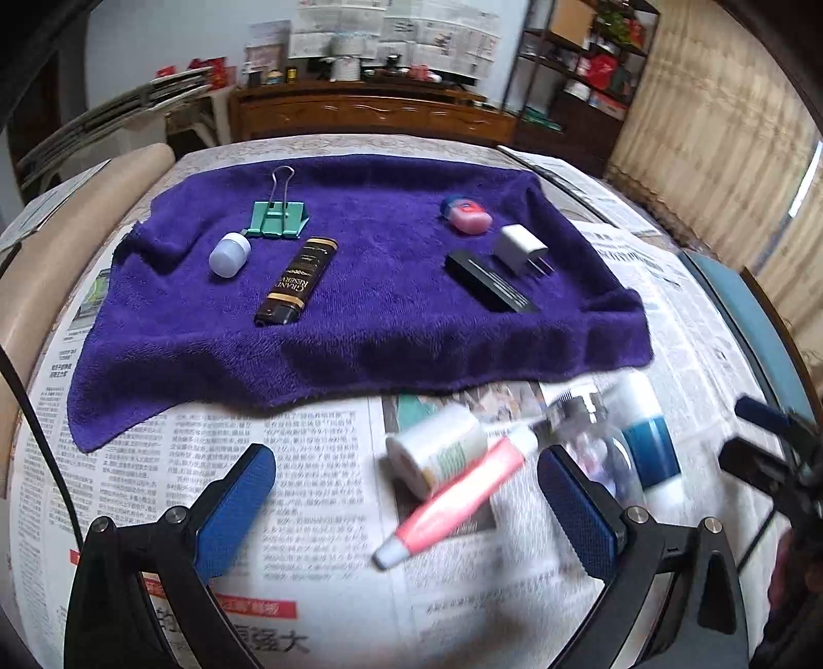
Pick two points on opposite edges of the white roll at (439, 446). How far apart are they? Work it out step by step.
Real size ≈ 2.5 cm
Edges: (420, 421), (460, 473)
Size in pixels = sqrt((460 - 420)^2 + (473 - 421)^2) = 66 px
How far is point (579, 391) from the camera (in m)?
0.134
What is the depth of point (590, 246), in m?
0.206
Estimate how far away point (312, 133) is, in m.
1.505
